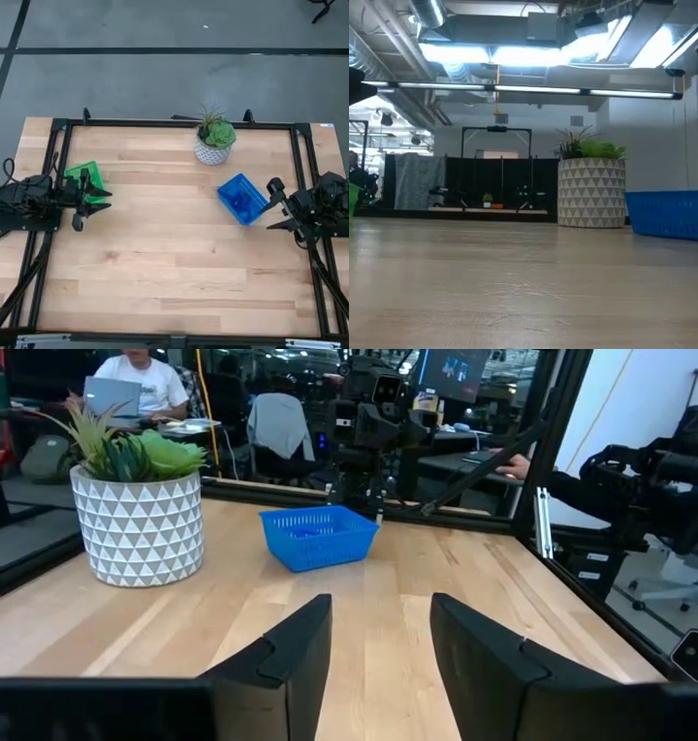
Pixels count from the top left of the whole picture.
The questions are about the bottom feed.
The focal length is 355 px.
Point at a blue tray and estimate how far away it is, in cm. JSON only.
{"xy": [319, 536], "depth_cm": 48.7}
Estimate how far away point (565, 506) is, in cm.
82.7
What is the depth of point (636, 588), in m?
2.83
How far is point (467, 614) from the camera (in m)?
0.09
